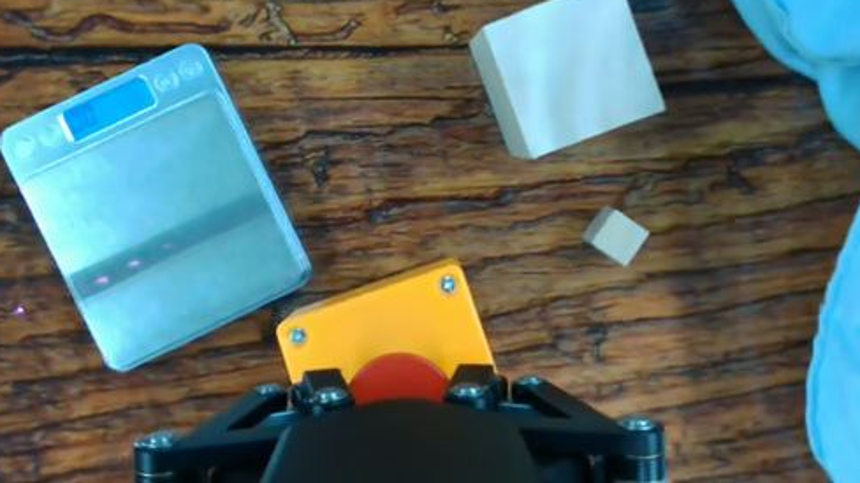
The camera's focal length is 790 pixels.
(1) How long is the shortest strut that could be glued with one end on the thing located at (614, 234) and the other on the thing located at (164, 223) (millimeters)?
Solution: 131 mm
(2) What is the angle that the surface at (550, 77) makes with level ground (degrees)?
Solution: 0 degrees
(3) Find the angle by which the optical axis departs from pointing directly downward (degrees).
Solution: 8 degrees
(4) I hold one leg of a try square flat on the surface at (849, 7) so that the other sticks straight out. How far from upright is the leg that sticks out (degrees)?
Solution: 66 degrees
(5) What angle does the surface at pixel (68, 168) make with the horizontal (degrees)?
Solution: 1 degree
